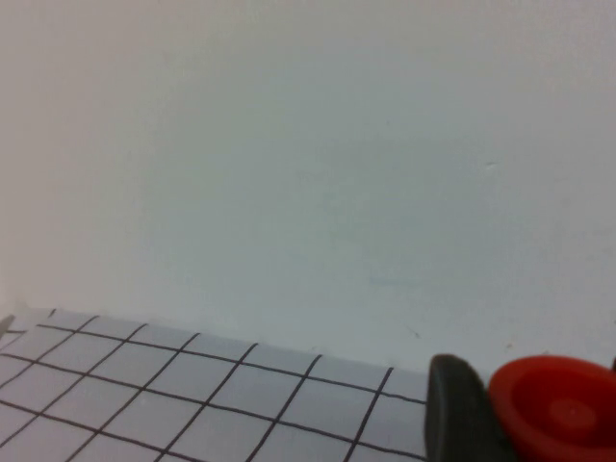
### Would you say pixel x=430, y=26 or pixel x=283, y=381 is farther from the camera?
Pixel x=283, y=381 is the more distant one.

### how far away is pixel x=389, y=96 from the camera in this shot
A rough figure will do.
That's 0.29m.

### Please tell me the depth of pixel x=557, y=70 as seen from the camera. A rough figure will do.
It's 0.26m away.

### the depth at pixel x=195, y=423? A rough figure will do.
0.32m or so.

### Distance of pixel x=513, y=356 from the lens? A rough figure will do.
Its depth is about 0.32m.

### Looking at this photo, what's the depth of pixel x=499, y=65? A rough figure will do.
Estimated at 0.26m.

